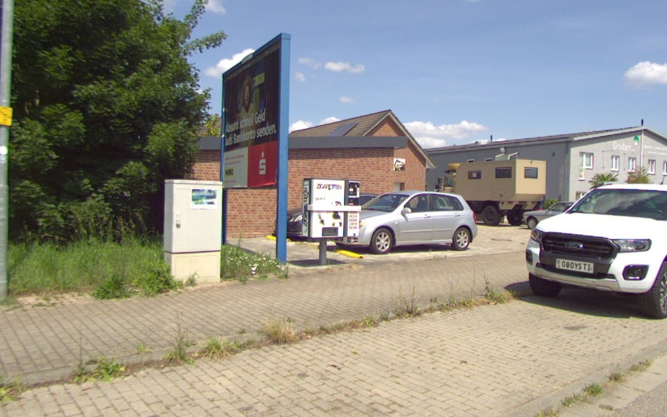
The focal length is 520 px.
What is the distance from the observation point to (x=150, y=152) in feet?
38.2

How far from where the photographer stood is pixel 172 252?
714cm

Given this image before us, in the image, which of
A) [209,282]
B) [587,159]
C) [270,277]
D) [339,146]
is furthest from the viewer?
[587,159]

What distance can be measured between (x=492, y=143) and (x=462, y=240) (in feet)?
123

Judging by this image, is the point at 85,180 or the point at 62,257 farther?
the point at 85,180

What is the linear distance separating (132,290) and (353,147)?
459 inches

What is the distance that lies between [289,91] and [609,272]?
6.05 metres

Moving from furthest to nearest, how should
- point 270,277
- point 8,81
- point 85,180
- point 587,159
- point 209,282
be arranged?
1. point 587,159
2. point 85,180
3. point 8,81
4. point 270,277
5. point 209,282

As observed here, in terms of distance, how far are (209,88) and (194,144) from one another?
64.1 inches

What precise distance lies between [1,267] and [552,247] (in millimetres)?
7312

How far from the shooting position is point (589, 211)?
7938 millimetres

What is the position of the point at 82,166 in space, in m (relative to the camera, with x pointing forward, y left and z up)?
(13.46, 6.56, 1.04)

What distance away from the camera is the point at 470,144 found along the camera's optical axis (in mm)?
57350

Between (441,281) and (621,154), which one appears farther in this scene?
(621,154)

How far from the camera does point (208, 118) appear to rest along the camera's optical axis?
578 inches

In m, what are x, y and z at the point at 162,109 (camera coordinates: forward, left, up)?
(13.20, 4.37, 2.43)

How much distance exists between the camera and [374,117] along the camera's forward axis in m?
31.6

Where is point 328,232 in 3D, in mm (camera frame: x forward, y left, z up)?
(9344, 87, -418)

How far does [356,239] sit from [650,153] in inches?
1743

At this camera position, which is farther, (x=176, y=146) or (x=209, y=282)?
(x=176, y=146)

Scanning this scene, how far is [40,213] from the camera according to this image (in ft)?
34.9

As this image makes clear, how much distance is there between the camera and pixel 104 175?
1195 centimetres

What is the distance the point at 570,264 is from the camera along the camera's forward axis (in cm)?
709
